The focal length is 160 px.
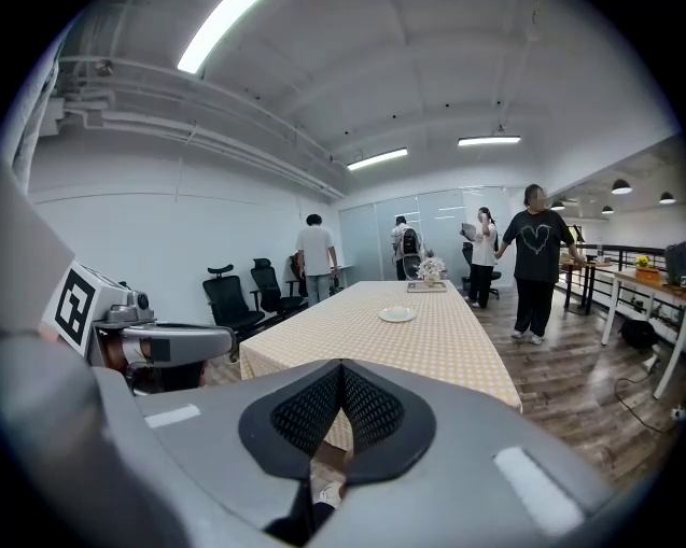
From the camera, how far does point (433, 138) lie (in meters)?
2.808

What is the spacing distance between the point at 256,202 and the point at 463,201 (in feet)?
14.153

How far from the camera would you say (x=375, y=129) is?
2.702 metres

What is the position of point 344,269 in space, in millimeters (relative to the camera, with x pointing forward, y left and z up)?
(4636, -30, 122)

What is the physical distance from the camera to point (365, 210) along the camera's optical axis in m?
4.129

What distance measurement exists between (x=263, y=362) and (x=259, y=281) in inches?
81.85

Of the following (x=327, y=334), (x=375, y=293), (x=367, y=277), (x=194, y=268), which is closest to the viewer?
(x=327, y=334)

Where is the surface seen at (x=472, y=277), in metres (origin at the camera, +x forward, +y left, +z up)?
(2.463, -2.307, -0.048)

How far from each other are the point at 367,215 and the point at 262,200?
8.537 feet

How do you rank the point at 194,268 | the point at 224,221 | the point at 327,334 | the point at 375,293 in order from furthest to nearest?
the point at 224,221
the point at 194,268
the point at 375,293
the point at 327,334

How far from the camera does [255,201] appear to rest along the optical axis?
2.478m

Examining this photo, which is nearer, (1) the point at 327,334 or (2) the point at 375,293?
(1) the point at 327,334

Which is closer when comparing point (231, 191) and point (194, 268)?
point (194, 268)

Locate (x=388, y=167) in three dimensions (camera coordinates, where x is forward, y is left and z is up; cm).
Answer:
(367.0, -115.7, 273.4)

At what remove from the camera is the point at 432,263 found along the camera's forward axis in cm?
109.2

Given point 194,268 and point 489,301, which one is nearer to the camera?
point 194,268

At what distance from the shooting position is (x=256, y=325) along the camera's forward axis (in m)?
2.234

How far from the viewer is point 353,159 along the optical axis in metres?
3.567

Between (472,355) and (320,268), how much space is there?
205.7 centimetres

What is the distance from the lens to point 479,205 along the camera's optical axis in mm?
2923

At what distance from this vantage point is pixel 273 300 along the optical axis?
2.373 meters

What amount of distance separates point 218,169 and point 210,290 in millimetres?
1824

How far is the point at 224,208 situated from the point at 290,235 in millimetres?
1345
